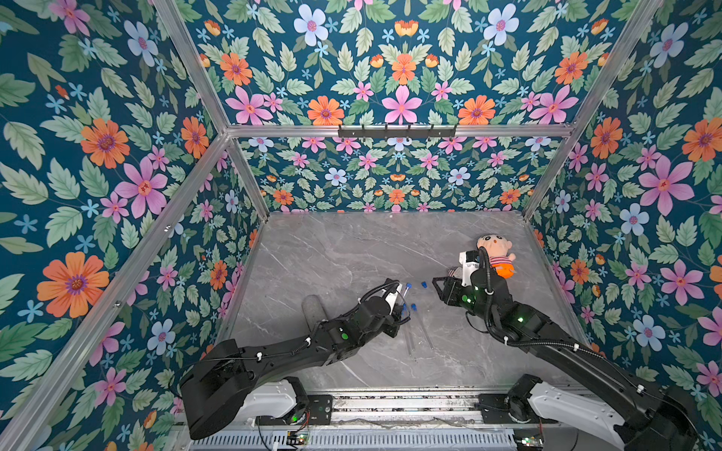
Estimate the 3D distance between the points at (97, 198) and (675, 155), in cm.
126.2
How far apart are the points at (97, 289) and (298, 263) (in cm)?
56.9
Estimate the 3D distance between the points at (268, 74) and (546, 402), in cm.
111.8
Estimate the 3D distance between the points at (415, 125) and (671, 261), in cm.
78.4
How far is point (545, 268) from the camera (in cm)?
108.5
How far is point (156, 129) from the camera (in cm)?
69.2
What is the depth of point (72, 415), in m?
0.503
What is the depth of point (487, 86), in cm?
84.9
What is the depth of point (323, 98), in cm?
87.9
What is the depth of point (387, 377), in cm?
81.2
